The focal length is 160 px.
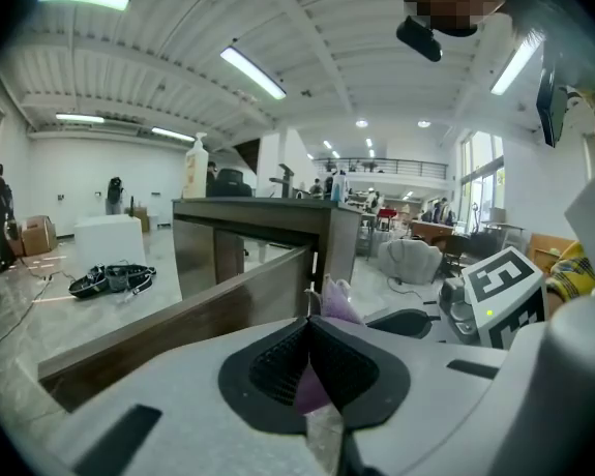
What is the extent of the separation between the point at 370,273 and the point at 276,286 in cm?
203.8

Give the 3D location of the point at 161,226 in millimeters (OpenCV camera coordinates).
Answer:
(-4386, -388, 4220)

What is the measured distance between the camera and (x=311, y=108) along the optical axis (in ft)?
8.948

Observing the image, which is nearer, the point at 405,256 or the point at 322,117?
the point at 405,256

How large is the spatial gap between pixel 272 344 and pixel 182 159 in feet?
20.411

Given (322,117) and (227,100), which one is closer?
(227,100)

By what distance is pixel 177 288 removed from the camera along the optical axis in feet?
3.965

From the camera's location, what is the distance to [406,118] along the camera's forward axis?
2025 mm

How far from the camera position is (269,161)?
4.043m

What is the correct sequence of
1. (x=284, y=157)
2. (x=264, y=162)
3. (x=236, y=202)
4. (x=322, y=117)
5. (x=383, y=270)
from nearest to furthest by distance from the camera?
(x=236, y=202) < (x=383, y=270) < (x=322, y=117) < (x=284, y=157) < (x=264, y=162)

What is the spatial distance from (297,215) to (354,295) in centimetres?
136.0

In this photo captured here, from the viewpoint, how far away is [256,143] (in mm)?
4358

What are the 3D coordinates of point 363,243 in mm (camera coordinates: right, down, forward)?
(1250, 108, 2816)

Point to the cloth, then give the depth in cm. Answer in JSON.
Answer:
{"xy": [338, 300], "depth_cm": 14.7}

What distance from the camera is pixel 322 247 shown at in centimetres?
30.3

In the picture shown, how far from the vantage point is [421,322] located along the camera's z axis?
0.425 feet

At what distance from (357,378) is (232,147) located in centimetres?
594.8

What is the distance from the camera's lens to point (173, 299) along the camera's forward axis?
3.400ft
